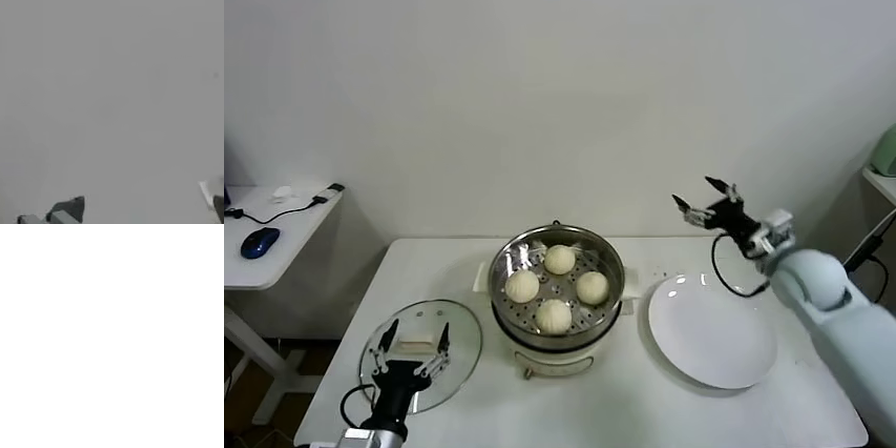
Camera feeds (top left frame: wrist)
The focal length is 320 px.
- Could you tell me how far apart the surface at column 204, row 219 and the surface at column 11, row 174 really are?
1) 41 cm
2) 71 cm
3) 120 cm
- 1)
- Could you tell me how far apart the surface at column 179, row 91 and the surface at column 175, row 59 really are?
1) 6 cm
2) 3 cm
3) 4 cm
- 1)
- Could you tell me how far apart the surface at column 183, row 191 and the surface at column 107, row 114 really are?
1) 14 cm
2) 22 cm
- 2)
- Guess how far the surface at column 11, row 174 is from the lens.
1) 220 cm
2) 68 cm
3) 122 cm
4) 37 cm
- 2)
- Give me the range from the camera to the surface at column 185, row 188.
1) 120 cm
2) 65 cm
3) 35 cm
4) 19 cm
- 2)
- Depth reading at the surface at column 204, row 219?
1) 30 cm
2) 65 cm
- 2)
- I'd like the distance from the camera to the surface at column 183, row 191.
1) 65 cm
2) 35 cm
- 1)
